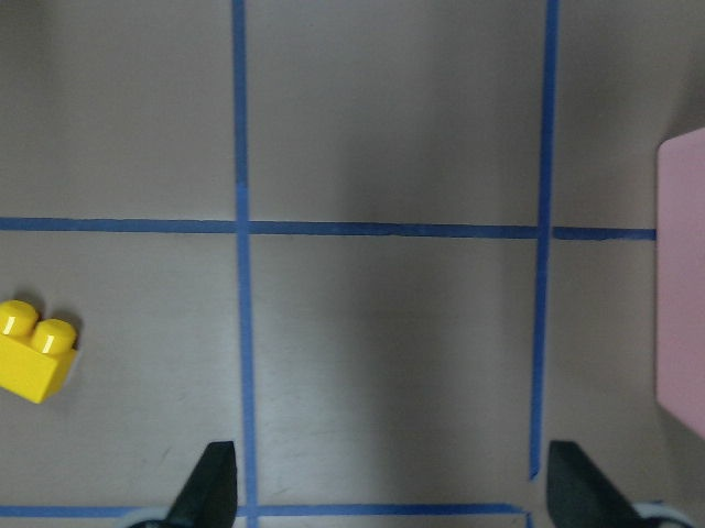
The z-distance from the camera to the surface at (x=91, y=244) is 15.8 in.
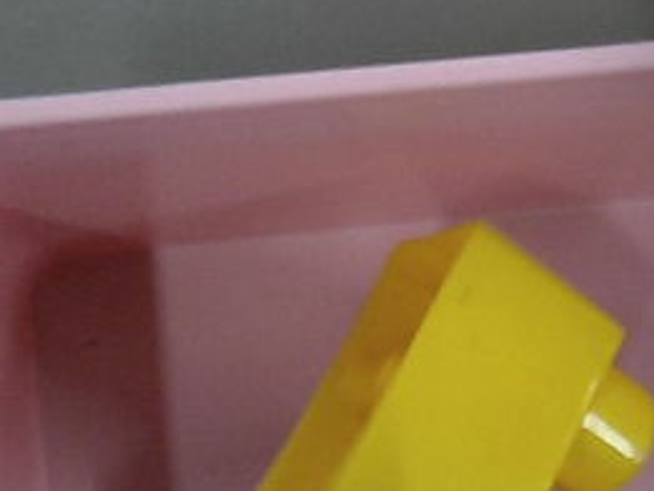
The z-distance from the camera to the surface at (x=585, y=422) is 7.8 in.
